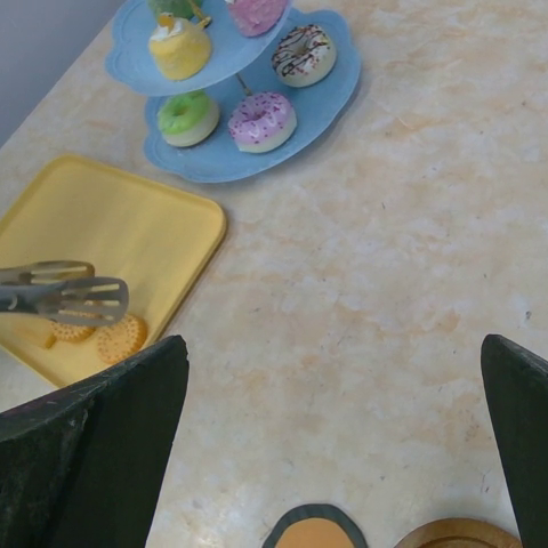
### To bring the purple donut near [262, 119] and the gripper together by moving only the gripper, which way should it go in the camera view: left or right?
left

### Suppose a detector swapped the horizontal pixel positions of the yellow pastry near [179, 49] and the purple donut near [262, 119], with x growing rightward. Would the x-value it gives the purple donut near [262, 119] be too large or too small?
too small

### Would a gripper nudging the yellow pastry near [179, 49] straight to the image's vertical midline push it right or left?
right

